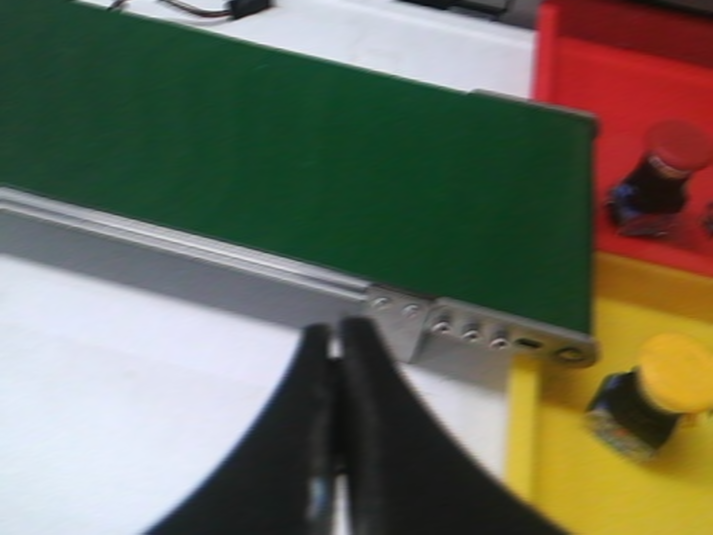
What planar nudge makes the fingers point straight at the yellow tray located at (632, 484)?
Right: 0.148 metres, down: 0.196 metres

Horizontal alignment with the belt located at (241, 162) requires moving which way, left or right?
Left

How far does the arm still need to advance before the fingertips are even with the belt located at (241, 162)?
0.261 metres

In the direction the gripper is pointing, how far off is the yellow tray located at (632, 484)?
0.183 metres

